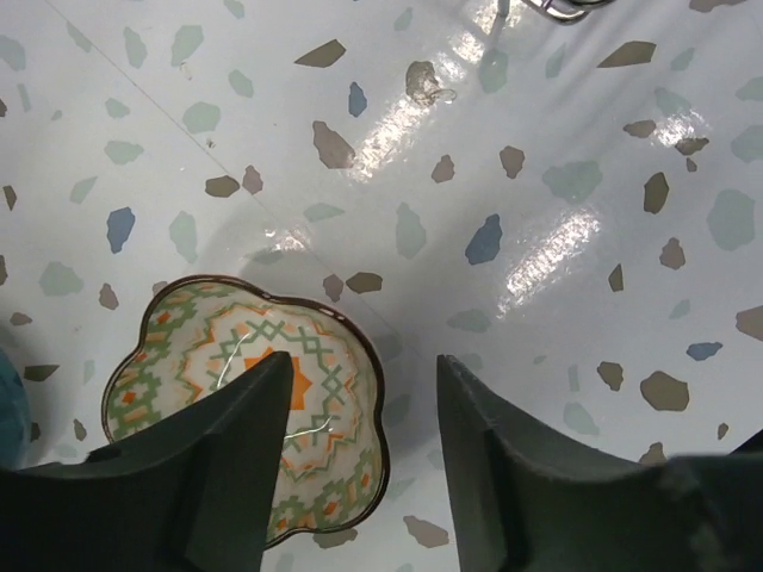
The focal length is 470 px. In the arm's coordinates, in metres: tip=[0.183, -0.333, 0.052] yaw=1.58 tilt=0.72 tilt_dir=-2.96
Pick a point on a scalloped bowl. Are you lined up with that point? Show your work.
Scalloped bowl: at (191, 346)
Spot straight below the gripper: (379, 340)
Gap right in the image ~ -0.072 m
Gap up in the image ~ -0.002 m
Image right, in the arm's axes = (cos(yaw), sin(yaw)) = (cos(1.58), sin(1.58)) = (-0.009, 1.000)
Image up, in the arm's axes = (-sin(yaw), cos(yaw)) = (-1.000, -0.009)
Move = gap right * image right + gap up * image up = -0.072 * (-0.009, 1.000) + (-0.002) * (-1.000, -0.009) = (0.003, -0.072) m
Goal = tip + move = (0.183, -0.333) + (0.003, -0.072) = (0.186, -0.405) m
Distance to move = sqrt(0.003**2 + (-0.072)**2) = 0.072 m
Lined up (within 0.02 m)? 0.072 >= 0.02, so no
